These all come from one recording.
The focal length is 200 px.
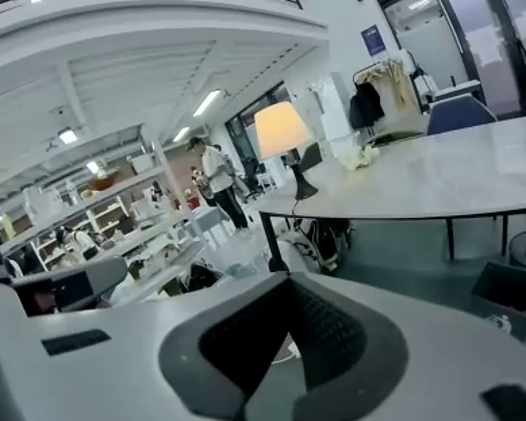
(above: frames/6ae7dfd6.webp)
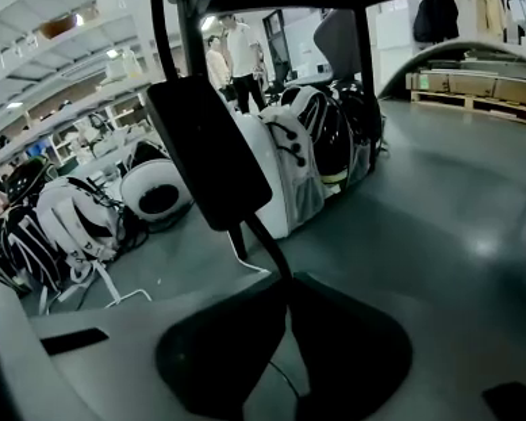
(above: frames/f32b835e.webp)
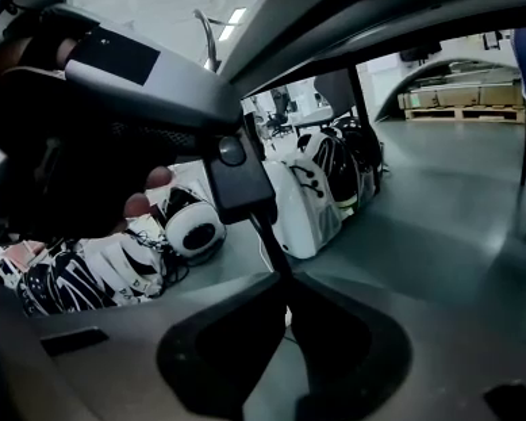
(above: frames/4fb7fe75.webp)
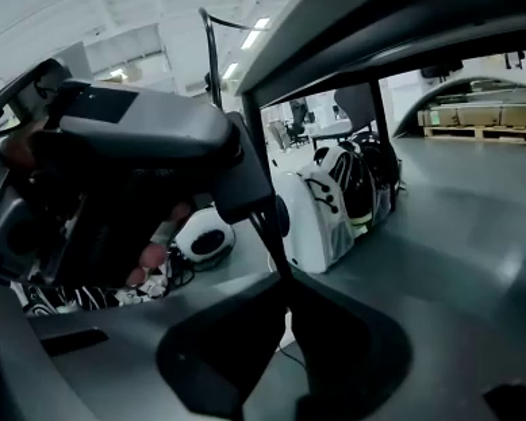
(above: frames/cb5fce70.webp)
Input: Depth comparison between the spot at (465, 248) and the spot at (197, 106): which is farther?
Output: The spot at (465, 248)
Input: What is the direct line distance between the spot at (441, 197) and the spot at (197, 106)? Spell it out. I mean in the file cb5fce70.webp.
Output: One hundred twenty-five centimetres
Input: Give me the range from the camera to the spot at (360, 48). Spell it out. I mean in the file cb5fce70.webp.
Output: Fifteen centimetres
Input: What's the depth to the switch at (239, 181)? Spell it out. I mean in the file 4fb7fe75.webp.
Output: Ten centimetres
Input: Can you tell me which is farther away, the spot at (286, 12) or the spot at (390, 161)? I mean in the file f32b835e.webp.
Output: The spot at (286, 12)
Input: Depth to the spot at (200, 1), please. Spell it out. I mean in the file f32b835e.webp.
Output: Twenty-three centimetres
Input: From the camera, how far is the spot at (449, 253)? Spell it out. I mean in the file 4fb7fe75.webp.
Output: Fifty-five centimetres
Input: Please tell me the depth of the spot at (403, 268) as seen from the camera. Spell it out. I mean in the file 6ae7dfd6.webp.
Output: One hundred seven centimetres
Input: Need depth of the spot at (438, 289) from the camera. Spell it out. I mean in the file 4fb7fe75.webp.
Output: Forty-nine centimetres
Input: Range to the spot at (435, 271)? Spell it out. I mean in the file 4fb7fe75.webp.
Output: Fifty-four centimetres
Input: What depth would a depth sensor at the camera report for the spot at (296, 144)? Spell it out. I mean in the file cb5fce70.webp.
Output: Four hundred ninety-three centimetres
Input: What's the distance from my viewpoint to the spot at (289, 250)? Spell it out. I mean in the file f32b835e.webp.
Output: Sixty-seven centimetres
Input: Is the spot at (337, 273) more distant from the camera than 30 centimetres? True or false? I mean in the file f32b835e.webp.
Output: True
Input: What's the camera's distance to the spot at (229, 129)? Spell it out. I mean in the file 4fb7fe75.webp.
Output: Ten centimetres
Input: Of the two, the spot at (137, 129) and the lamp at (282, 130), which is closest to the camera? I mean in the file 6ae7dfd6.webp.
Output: The lamp at (282, 130)
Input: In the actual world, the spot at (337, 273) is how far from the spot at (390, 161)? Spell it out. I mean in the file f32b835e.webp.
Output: Sixty-seven centimetres
